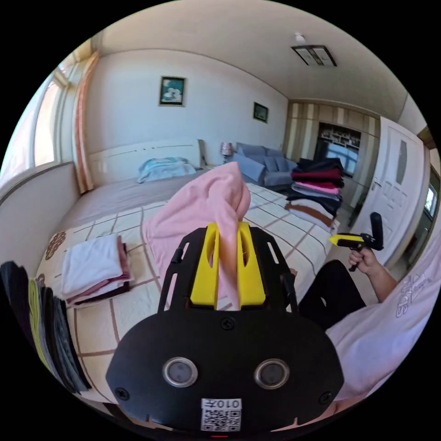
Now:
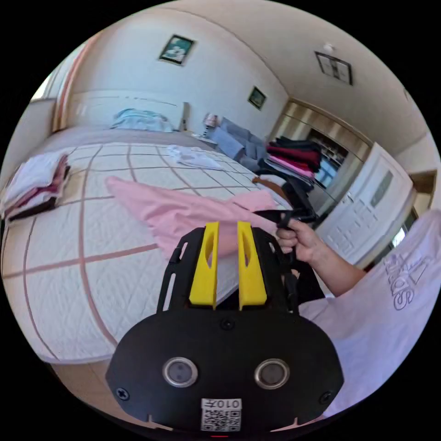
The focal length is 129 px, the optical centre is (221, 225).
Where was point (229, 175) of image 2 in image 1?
[263, 209]
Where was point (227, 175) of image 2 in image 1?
[262, 210]
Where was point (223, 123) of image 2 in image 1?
[238, 148]
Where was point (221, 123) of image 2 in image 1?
[237, 149]
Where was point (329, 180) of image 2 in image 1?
[353, 165]
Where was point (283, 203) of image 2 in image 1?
[319, 224]
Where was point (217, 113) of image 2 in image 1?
[230, 141]
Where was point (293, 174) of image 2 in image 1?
[321, 195]
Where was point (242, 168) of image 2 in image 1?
[271, 194]
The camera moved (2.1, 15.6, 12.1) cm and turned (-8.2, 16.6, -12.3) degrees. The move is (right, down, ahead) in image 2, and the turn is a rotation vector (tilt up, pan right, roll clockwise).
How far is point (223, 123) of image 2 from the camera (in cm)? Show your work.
Match in image 1: (238, 148)
Lens distortion: too large to triangulate
Depth ≈ 260.0 cm
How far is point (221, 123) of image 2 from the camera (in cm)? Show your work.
Match in image 1: (237, 149)
Lens distortion: too large to triangulate
Depth ≈ 263.0 cm
